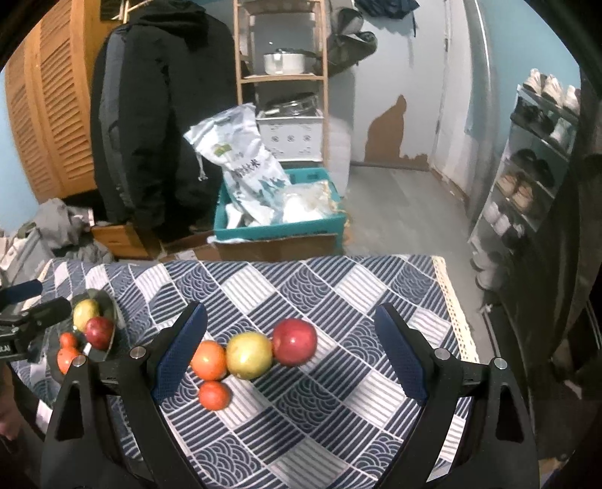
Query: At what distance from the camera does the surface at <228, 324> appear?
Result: 37.7 cm
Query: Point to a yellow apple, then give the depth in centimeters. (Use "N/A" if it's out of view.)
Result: <249, 356>, 28.1 cm
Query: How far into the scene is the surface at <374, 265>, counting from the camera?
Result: 43.1 cm
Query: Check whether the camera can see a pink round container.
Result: no
